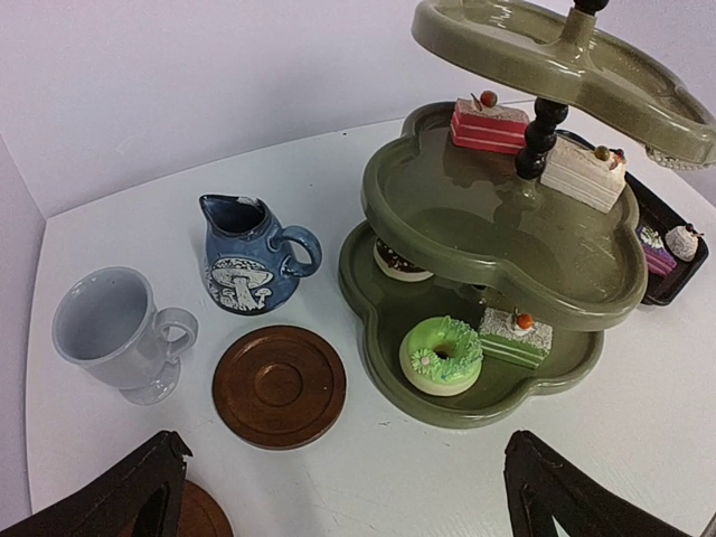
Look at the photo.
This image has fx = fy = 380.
**Please find the distance between the brown coaster seen at (x=280, y=379) and the gripper's fingertips.
(A) 21.7 cm
(B) 36.8 cm
(C) 12.8 cm**
(A) 21.7 cm

**Robot, how far are your fingertips from the white mug seen at (x=110, y=332)?
(A) 17.1 cm
(B) 11.1 cm
(C) 41.0 cm
(D) 26.5 cm**
(D) 26.5 cm

**whats the distance gripper tips -> the green doughnut seen at (x=441, y=351)
(A) 22.6 cm
(B) 10.4 cm**
(A) 22.6 cm

